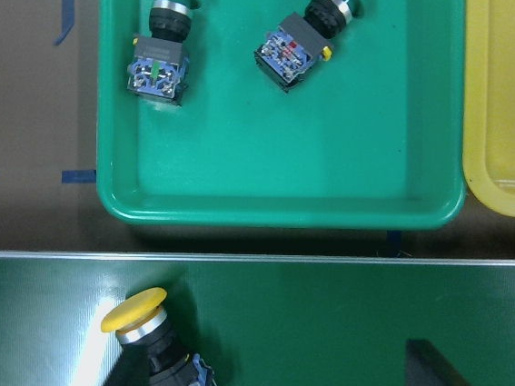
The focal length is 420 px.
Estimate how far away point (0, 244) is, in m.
0.321
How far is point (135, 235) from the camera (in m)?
0.316
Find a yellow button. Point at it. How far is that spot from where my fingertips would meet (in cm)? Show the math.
Where the fingertips would meet: pixel (273, 351), depth ≈ 16.0 cm
Yellow button: pixel (141, 305), depth ≈ 23.5 cm
Forward = object depth - fingertip depth = 23.5 - 16.0 = 7.5 cm
Right of the fingertips ≈ -6.8 cm
Down from the fingertips ≈ 0.2 cm
Total distance = √(forward² + right² + down²) = √(7.5² + (-6.8)² + 0.2²) = 10.1 cm
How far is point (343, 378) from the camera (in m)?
0.244
